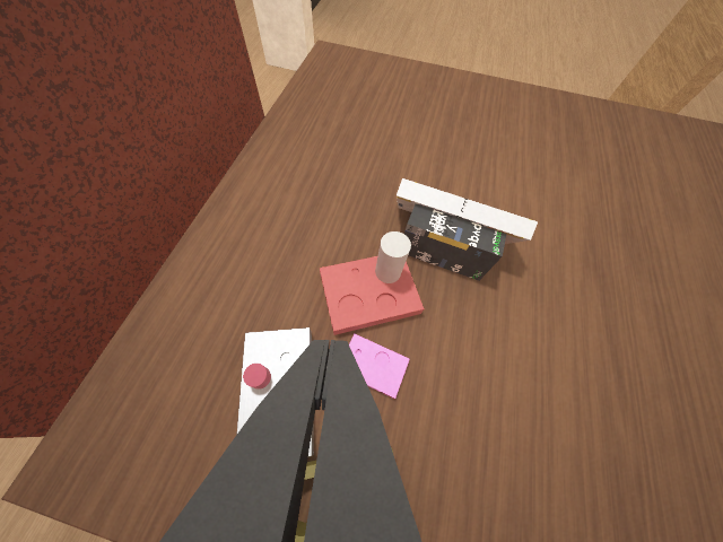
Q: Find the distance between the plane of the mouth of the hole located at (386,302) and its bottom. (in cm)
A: 0.5 centimetres
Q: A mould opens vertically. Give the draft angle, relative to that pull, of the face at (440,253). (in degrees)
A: 0°
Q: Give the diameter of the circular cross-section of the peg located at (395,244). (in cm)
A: 3.4 centimetres
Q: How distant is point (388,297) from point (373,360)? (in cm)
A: 8.1 centimetres
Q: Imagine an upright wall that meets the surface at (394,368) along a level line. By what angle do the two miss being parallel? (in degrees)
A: 89°
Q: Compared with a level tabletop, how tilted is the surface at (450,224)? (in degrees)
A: 0°
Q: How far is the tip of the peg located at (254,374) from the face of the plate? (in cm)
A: 2.1 centimetres
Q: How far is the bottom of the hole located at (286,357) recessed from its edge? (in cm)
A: 0.4 centimetres
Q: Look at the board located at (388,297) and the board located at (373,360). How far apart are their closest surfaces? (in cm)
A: 0.6 centimetres
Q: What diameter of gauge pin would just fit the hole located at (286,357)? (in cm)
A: 1.3 centimetres
